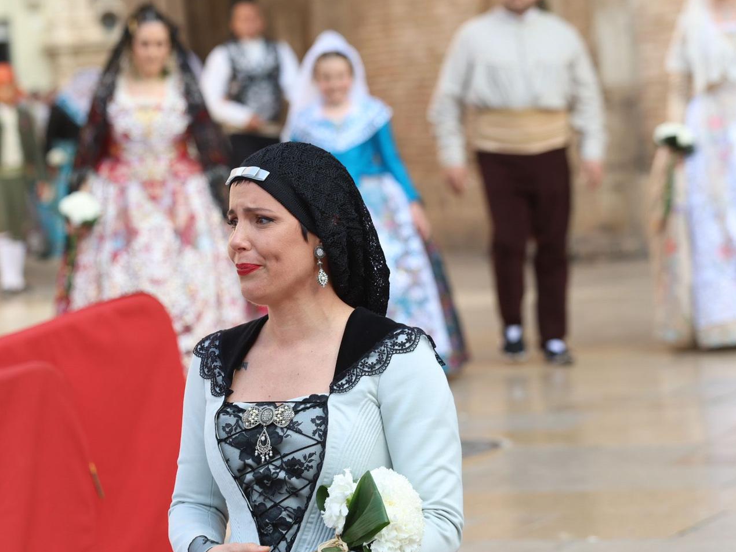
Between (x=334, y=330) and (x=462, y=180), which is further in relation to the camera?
(x=462, y=180)

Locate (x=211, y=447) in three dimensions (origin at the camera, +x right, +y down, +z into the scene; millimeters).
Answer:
(-276, 304, 5025)

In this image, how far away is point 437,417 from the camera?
4.89m

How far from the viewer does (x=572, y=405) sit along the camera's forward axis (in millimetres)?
13543

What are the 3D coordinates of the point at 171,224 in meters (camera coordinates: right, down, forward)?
(-0.95, -0.25, 13.72)

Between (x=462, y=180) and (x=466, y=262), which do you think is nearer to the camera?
(x=462, y=180)

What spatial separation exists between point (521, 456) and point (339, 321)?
6692mm

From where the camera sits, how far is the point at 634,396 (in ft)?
44.9

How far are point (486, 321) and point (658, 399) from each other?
5.76 meters

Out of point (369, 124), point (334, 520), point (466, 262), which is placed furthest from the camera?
point (466, 262)

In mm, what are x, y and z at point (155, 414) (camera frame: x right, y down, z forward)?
(-650, 424, 8680)

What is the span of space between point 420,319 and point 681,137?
1.86 m

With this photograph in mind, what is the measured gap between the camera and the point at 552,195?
15693 millimetres

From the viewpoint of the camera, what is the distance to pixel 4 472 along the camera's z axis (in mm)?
7377

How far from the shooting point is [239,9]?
64.2 ft

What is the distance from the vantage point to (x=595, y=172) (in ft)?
52.2

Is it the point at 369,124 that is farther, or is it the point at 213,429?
the point at 369,124

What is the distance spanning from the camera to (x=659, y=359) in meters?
15.6

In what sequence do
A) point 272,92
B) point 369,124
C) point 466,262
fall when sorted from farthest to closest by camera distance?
1. point 466,262
2. point 272,92
3. point 369,124

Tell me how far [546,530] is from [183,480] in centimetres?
438

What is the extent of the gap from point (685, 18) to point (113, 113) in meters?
3.95

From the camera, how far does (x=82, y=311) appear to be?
27.7 feet

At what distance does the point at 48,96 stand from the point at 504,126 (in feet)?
74.3
